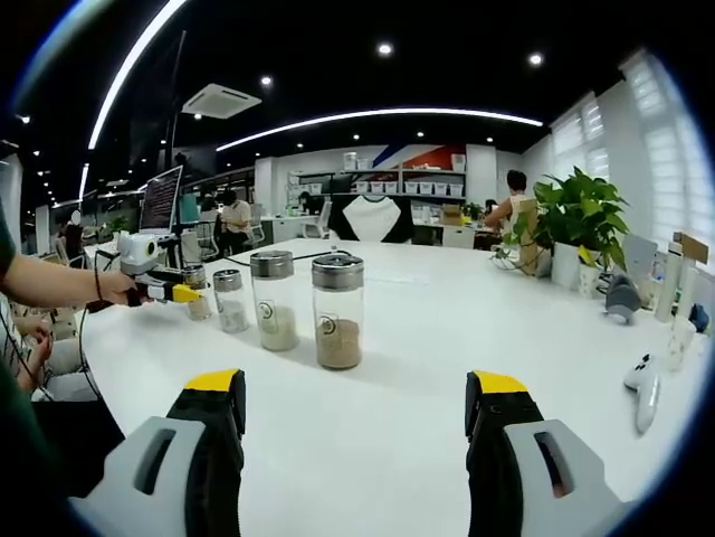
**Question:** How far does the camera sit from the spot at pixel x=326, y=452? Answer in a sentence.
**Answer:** I'd estimate 142 millimeters.

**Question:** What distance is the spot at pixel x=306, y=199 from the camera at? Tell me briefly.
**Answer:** About 4444 millimeters.

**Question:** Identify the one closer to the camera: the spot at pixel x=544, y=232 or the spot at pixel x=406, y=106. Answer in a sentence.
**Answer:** I'd say the spot at pixel x=544, y=232.

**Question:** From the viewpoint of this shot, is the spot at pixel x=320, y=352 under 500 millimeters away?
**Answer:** Yes

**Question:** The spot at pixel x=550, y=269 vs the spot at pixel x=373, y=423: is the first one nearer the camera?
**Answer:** No

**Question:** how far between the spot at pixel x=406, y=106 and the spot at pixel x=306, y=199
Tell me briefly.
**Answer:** roughly 2570 millimeters

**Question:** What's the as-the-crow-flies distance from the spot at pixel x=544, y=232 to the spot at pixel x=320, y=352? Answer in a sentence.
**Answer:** That's roughly 684 millimeters.

